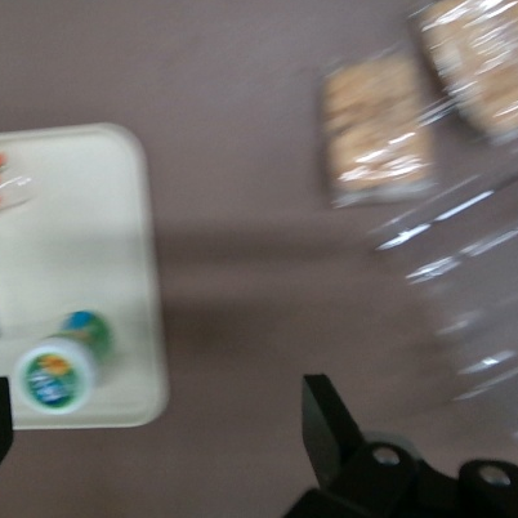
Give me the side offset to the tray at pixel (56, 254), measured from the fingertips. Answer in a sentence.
To be in line with the tray at pixel (56, 254), the fingertips should slide 0.111 metres to the left.
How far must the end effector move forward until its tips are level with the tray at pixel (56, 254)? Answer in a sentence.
The forward offset of the tray at pixel (56, 254) from the gripper's fingertips along the approach axis is 0.279 metres.
